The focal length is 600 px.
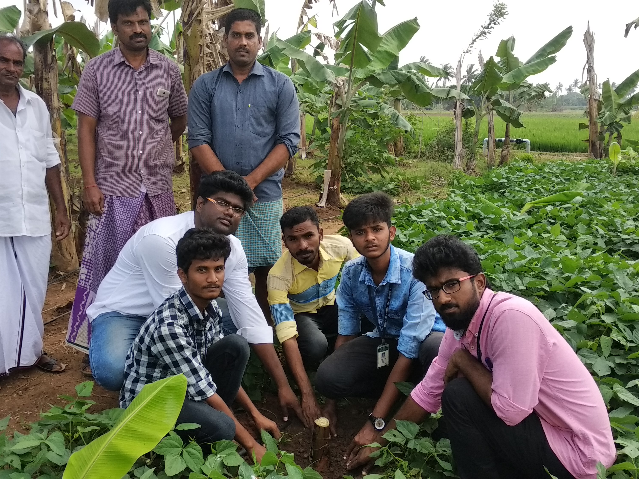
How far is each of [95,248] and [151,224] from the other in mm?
753

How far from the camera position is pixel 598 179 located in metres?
8.64

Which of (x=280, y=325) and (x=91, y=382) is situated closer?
(x=91, y=382)

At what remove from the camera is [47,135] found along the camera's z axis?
3378 millimetres

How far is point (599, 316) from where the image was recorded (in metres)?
2.94

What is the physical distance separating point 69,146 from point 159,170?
38.9 feet

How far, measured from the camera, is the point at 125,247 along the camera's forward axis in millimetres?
2878

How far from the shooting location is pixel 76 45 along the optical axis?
188 inches

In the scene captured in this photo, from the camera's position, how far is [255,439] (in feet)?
9.03

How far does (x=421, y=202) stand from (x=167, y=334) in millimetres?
4123

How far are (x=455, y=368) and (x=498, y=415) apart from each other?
268 mm

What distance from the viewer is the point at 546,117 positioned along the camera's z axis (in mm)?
45481

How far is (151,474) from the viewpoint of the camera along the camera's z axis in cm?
209

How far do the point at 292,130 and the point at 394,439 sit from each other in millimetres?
1933

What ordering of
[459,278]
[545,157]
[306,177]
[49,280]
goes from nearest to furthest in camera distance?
[459,278]
[49,280]
[306,177]
[545,157]

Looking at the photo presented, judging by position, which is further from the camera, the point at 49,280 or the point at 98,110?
the point at 49,280

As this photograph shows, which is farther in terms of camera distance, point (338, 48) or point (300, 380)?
point (338, 48)

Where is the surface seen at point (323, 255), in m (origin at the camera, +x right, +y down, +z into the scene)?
(0.02, 0.09, 3.29)

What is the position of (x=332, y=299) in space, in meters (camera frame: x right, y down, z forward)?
(0.08, 0.35, 3.54)

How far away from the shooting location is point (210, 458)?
2108 mm

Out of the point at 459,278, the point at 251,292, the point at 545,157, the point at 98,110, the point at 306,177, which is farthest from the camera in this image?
the point at 545,157

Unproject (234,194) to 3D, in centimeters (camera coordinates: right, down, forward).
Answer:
(-39, -21, 274)

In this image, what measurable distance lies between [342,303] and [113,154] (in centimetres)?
155
